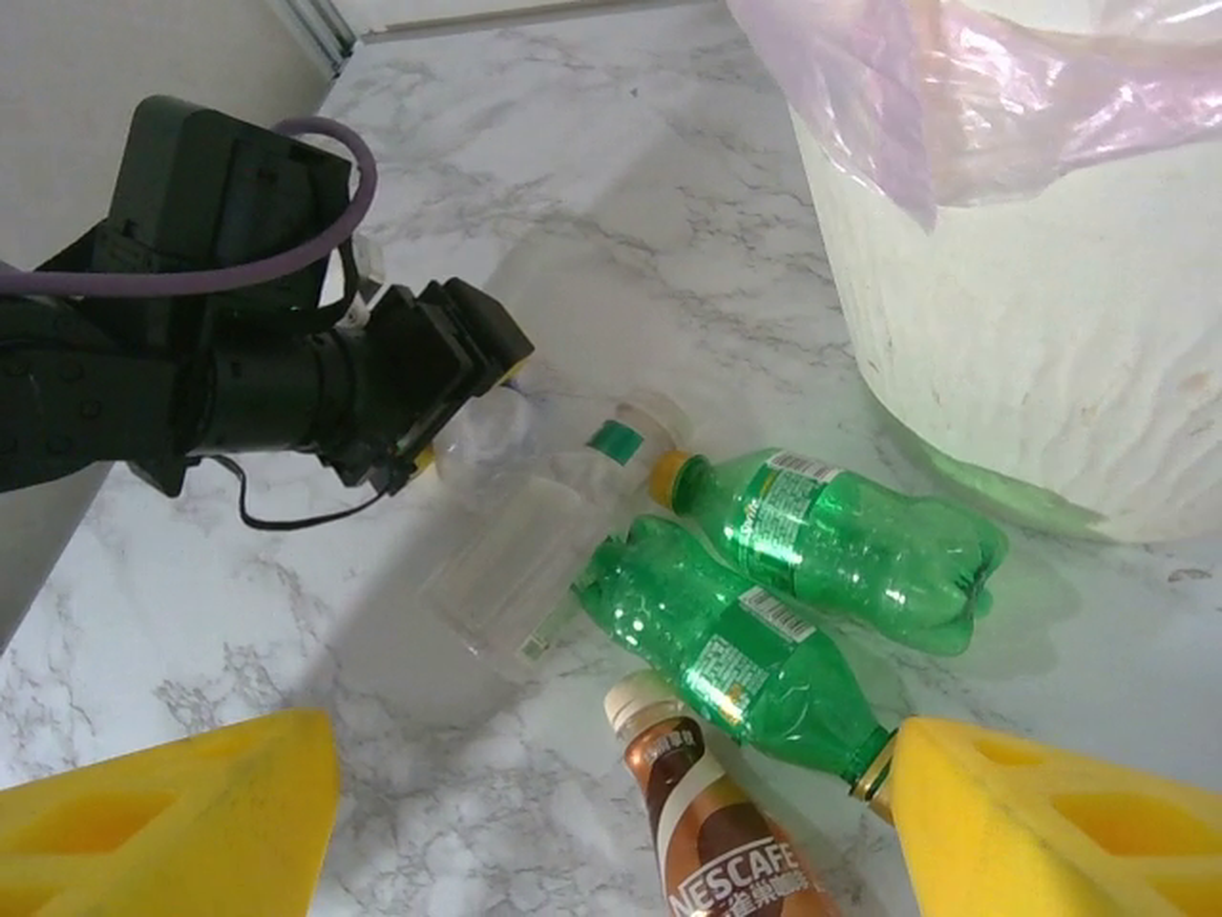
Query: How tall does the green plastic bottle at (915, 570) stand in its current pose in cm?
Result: 6
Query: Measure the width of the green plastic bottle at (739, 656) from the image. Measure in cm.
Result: 6
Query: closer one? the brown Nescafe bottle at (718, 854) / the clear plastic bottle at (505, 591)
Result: brown Nescafe bottle
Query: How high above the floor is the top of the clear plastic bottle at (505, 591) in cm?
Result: 5
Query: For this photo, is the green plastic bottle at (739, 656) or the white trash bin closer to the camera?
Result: white trash bin
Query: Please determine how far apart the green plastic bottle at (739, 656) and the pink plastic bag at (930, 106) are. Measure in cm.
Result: 21
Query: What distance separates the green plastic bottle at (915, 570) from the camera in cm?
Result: 29
